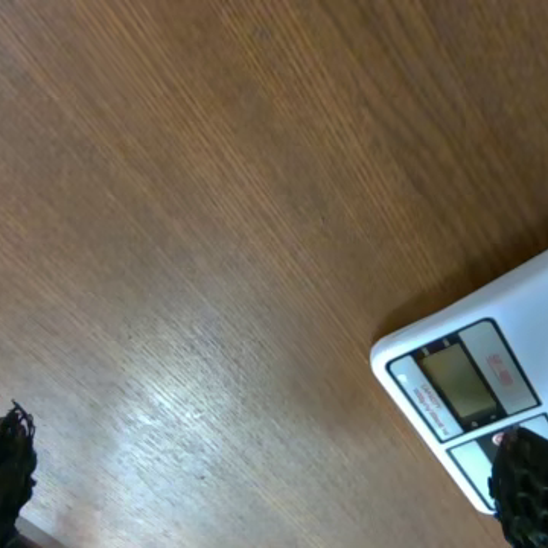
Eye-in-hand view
**Question:** From the tips of the fingers, how far forward along the approach axis is the scale @ (495, 366) (cm)? Format: JSON
**Answer:** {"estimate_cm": 12.6}

**Question:** In image terms, is the scale @ (495, 366) left of the end effector? Format: JSON
**Answer:** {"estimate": false}

